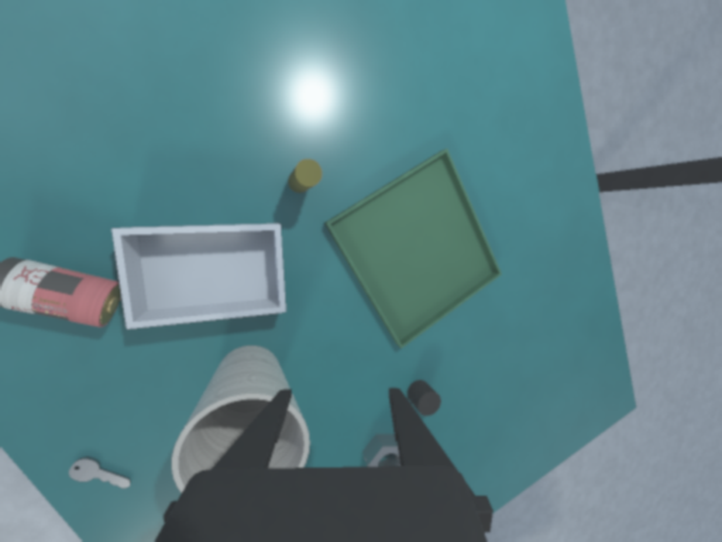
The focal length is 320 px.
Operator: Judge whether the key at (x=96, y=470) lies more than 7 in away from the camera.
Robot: Yes.
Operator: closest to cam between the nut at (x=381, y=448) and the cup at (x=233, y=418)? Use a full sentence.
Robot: Comparing how far the nut at (x=381, y=448) and the cup at (x=233, y=418) are from the camera, the nearer is the cup.
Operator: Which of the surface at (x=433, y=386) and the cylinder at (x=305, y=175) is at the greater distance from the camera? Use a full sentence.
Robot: Of the surface at (x=433, y=386) and the cylinder at (x=305, y=175), the camera is farther from the surface at (x=433, y=386).
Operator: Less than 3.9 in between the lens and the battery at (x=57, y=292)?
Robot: No.
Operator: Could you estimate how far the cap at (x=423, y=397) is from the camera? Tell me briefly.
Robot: The cap at (x=423, y=397) is at a depth of 12.4 in.
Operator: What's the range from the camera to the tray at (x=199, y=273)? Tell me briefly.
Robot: The tray at (x=199, y=273) is at a depth of 10.1 in.
